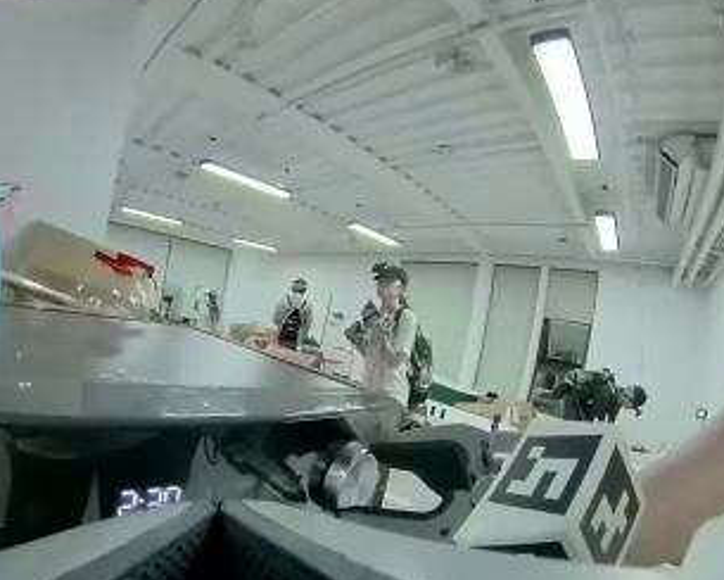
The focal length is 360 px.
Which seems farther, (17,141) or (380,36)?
(380,36)

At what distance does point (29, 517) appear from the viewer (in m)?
0.103

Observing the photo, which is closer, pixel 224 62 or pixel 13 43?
pixel 13 43

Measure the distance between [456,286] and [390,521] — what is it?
501.2cm

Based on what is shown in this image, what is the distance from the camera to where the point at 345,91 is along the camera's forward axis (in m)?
2.667

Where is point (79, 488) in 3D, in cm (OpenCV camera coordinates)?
(-13.5, 10.3, 12.6)

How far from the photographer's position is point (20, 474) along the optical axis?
0.336 ft

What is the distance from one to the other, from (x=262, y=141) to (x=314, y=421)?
371.8 cm

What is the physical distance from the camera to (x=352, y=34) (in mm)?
2043

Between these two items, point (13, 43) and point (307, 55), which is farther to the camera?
point (307, 55)

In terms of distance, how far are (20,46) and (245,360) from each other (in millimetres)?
1702

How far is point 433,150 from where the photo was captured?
3.505 meters

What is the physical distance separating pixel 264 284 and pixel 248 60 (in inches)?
126.55

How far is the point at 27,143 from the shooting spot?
3.324 feet

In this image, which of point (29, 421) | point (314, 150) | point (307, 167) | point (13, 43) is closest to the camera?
point (29, 421)

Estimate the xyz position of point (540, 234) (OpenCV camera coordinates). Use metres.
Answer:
(2.271, -0.705, 4.761)

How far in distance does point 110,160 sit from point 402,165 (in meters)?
3.022

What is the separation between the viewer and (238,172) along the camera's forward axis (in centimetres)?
363.9

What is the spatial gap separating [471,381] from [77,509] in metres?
5.071

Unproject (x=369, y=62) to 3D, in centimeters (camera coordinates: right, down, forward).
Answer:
(13.6, -150.6, 232.2)

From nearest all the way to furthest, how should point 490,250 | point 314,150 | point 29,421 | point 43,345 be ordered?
point 29,421
point 43,345
point 314,150
point 490,250

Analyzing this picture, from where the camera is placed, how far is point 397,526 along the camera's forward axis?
229 millimetres

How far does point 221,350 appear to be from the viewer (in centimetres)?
47.3
